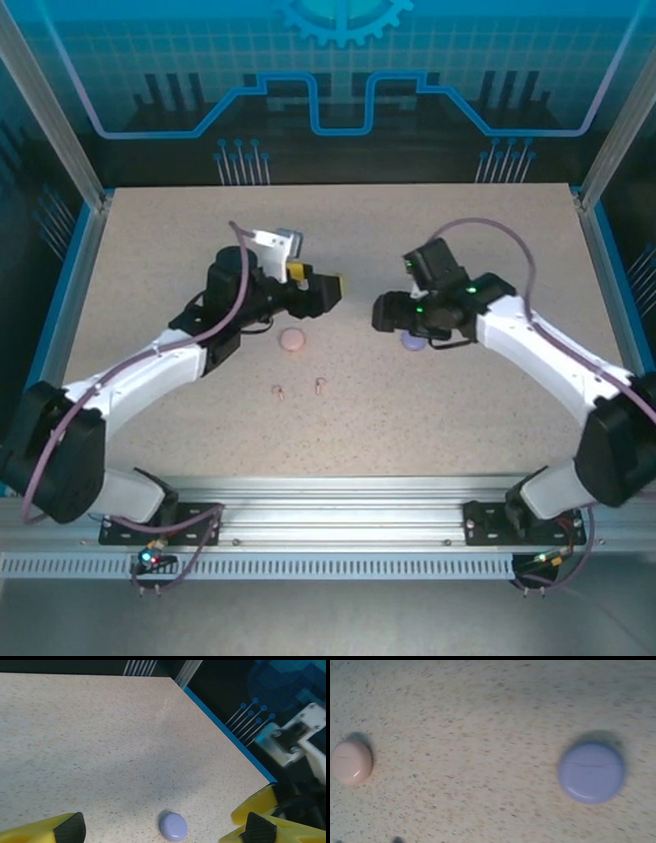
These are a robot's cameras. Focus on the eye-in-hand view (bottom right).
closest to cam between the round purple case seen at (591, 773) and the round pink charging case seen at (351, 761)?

The round purple case.

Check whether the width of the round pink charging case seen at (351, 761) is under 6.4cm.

Yes.

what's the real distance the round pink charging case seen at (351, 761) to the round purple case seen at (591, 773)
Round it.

Approximately 23cm.

